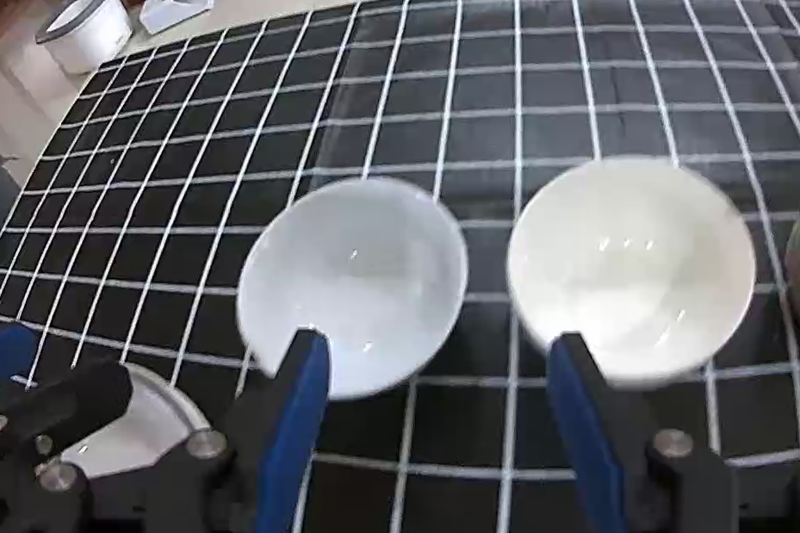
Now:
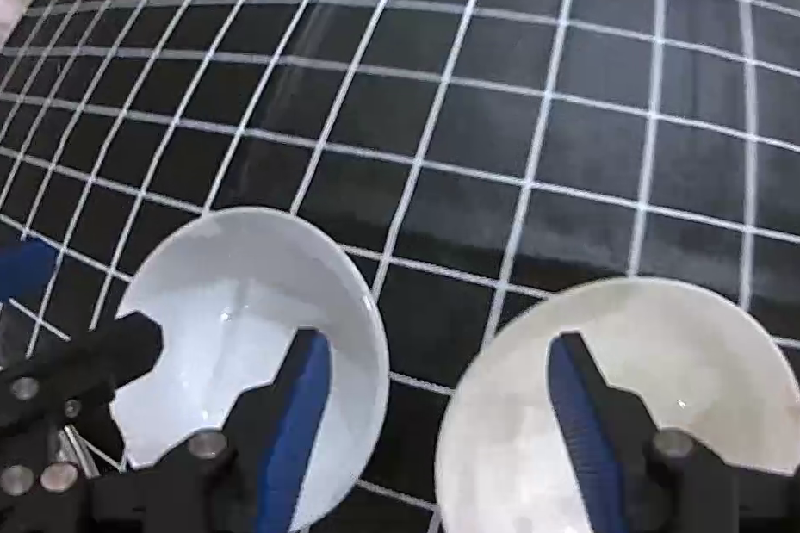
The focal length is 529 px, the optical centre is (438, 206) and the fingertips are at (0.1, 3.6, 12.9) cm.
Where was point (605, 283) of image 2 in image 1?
[584, 172]
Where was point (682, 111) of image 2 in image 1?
[611, 103]
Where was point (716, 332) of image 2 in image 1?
[664, 192]
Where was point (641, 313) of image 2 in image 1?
[612, 193]
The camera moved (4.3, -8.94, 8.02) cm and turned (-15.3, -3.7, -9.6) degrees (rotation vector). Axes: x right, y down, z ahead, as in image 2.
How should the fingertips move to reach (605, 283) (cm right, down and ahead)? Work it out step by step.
In image 1: (584, 172)
Lens distortion: small
Corrected for the turn = (584, 172) rotated by (15.3, 3.7, 9.6) degrees = (646, 53)
Disparity in y = 53 − 283 = -230 px
Pixels from centre = 53 − 206 = -153 px
Depth = (focal length × move down − pixels from centre × move ahead) / disparity = (529 × (-8.94) − (-153) × 8.02) / (-230) = (-4729.26 − (-1227.06)) / (-230) = -3502.2 / (-230) = 15.2 cm
Right of the camera ≈ 5.0 cm
Down from the camera ≈ 2.3 cm
From the fingertips = (right, down, depth) − fingertips = (5.0, 2.3, 15.2) − (0.1, 3.6, 12.9) = (4.9, -1.3, 2.3) cm
Is that point where the fingertips would close? no
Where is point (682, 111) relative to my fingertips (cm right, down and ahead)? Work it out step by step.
In image 1: (611, 103)
Lens distortion: noticeable, but triangulation still works here
Corrected for the turn = (611, 103) rotated by (15.3, 3.7, 9.6) degrees = (696, -21)
Disparity in y = -21 − 111 = -132 px
Pixels from centre = -21 − 206 = -227 px
Depth = (focal length × move down − pixels from centre × move ahead) / disparity = (529 × (-8.94) − (-227) × 8.02) / (-132) = (-4729.26 − (-1820.54)) / (-132) = -2908.72 / (-132) = 22.0 cm
Right of the camera ≈ 11.1 cm
Down from the camera ≈ -4.3 cm
From the fingertips = (right, down, depth) − fingertips = (11.1, -4.3, 22.0) − (0.1, 3.6, 12.9) = (11.0, -7.9, 9.1) cm
Is that point where the fingertips would close? no
